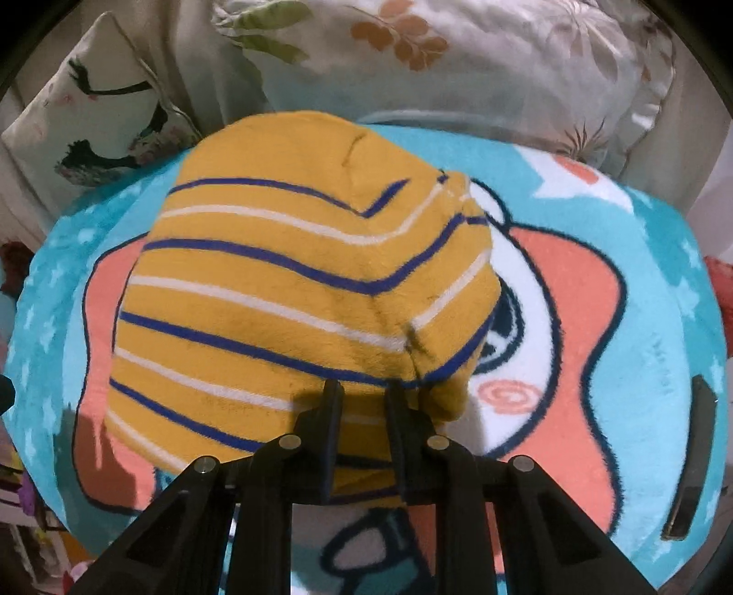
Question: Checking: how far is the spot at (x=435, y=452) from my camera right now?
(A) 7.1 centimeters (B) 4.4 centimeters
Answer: A

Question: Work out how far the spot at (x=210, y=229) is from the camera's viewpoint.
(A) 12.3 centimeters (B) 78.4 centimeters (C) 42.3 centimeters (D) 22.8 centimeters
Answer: A

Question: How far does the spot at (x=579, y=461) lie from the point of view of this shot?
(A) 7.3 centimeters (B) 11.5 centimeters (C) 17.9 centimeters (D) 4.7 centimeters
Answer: B

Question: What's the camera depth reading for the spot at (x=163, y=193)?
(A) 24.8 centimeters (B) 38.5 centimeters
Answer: A

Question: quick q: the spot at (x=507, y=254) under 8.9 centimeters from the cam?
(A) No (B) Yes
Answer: A

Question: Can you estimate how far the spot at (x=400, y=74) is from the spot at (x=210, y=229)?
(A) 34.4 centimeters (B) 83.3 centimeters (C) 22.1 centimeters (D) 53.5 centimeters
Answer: C

